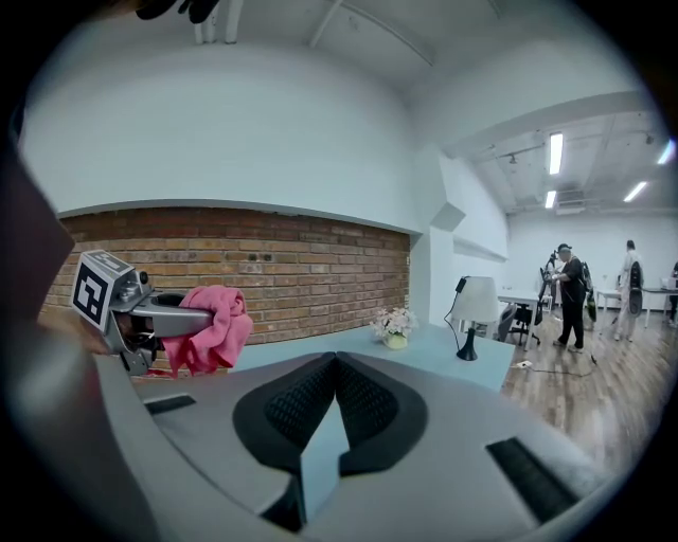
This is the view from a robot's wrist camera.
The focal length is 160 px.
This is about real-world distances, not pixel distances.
* **spatial distance point column 270, row 167 to point column 382, row 288:** 98 centimetres
* **depth separation point column 270, row 167 to point column 377, row 271:** 47 centimetres
* **point column 373, row 148 camera depth:** 88 centimetres
